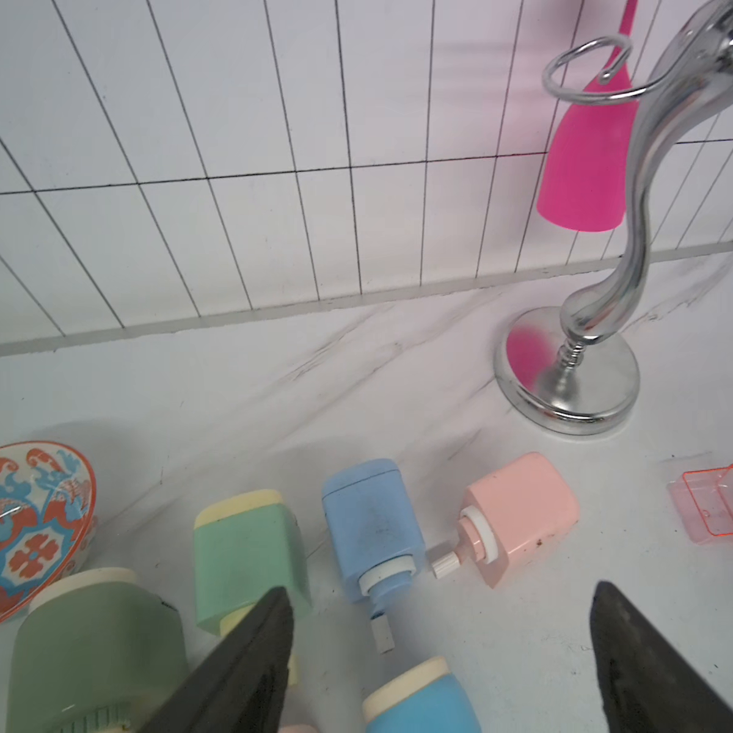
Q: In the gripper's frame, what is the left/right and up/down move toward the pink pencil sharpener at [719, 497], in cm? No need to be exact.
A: Right: 26 cm; down: 17 cm
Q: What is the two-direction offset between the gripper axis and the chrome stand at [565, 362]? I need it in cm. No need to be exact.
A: Right: 14 cm; down: 9 cm
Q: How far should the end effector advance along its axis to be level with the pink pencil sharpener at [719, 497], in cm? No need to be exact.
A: 21 cm
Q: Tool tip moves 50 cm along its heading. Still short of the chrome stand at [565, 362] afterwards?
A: No
